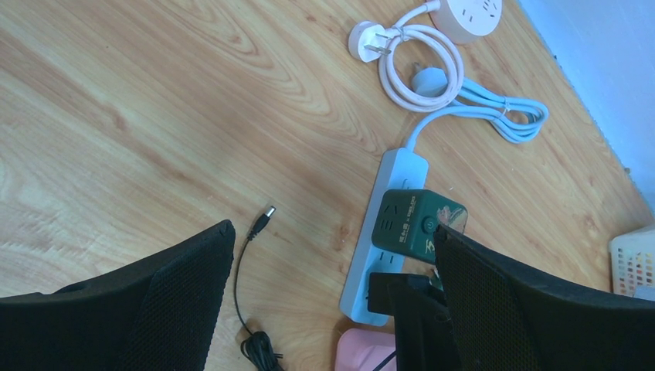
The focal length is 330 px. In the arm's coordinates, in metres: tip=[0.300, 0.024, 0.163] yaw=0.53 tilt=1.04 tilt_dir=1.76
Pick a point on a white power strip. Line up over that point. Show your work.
White power strip: pixel (403, 165)
Spot straight below the gripper: (244, 220)
Offset right in the image ≈ 0.150 m
Offset up in the image ≈ 0.056 m
Image right, in the arm's axes = (cos(yaw), sin(yaw)) = (cos(0.53), sin(0.53)) = (0.863, 0.506)
Image up, in the arm's axes = (-sin(yaw), cos(yaw)) = (-0.506, 0.863)
Move = offset right · image right + offset up · image up = 0.150 · (0.863, 0.506) + 0.056 · (-0.506, 0.863) = (0.101, 0.124) m
New position = tip + move = (0.300, 0.024) + (0.101, 0.124) = (0.401, 0.148) m
Distance to move = √(0.101² + 0.124²) = 0.160 m
Lined up to begin with (within 0.02 m)? 0.160 ≥ 0.02, so no
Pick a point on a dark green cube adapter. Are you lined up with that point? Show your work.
Dark green cube adapter: pixel (415, 209)
Spot straight below the gripper: (244, 220)
Offset right in the image ≈ 0.117 m
Offset up in the image ≈ 0.012 m
Image right, in the arm's axes = (cos(yaw), sin(yaw)) = (cos(0.53), sin(0.53)) = (0.863, 0.506)
Image up, in the arm's axes = (-sin(yaw), cos(yaw)) = (-0.506, 0.863)
Move = offset right · image right + offset up · image up = 0.117 · (0.863, 0.506) + 0.012 · (-0.506, 0.863) = (0.095, 0.070) m
New position = tip + move = (0.300, 0.024) + (0.095, 0.070) = (0.395, 0.094) m
Distance to move = √(0.095² + 0.070²) = 0.118 m
Lined up (within 0.02 m)? 0.118 ≥ 0.02, so no
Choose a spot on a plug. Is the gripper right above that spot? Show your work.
Plug: pixel (367, 38)
Spot straight below the gripper: (244, 220)
Offset right in the image ≈ 0.102 m
Offset up in the image ≈ 0.173 m
Image right, in the arm's axes = (cos(yaw), sin(yaw)) = (cos(0.53), sin(0.53)) = (0.863, 0.506)
Image up, in the arm's axes = (-sin(yaw), cos(yaw)) = (-0.506, 0.863)
Move = offset right · image right + offset up · image up = 0.102 · (0.863, 0.506) + 0.173 · (-0.506, 0.863) = (0.000, 0.201) m
New position = tip + move = (0.300, 0.024) + (0.000, 0.201) = (0.300, 0.225) m
Distance to move = √(0.000² + 0.201²) = 0.201 m
Lined up (within 0.02 m)? 0.201 ≥ 0.02, so no
